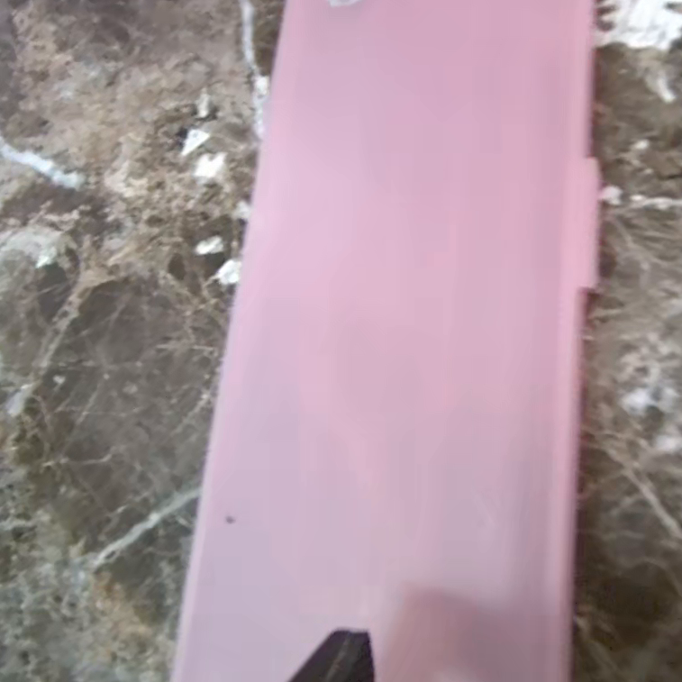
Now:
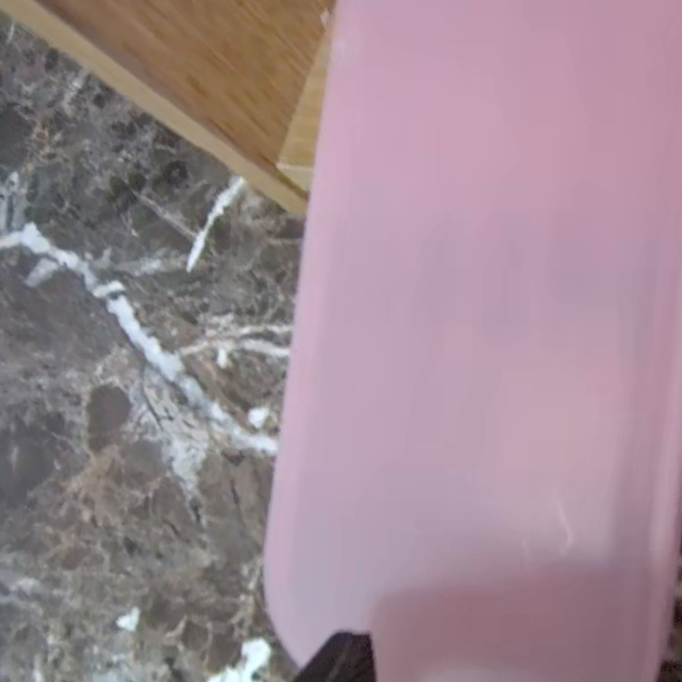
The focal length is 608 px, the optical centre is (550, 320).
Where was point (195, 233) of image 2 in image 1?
out of view
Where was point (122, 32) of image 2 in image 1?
out of view
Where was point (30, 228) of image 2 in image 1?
out of view
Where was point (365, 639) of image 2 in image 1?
on the gripper
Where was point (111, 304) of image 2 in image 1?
out of view
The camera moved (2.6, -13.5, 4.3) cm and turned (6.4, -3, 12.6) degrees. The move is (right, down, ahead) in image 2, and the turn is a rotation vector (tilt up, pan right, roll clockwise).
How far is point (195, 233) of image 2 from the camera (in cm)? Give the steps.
Same point in image 1: out of view, so can't triangulate
Depth ≈ 17.4 cm
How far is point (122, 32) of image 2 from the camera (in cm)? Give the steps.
Same point in image 1: out of view, so can't triangulate
Depth ≈ 10.6 cm
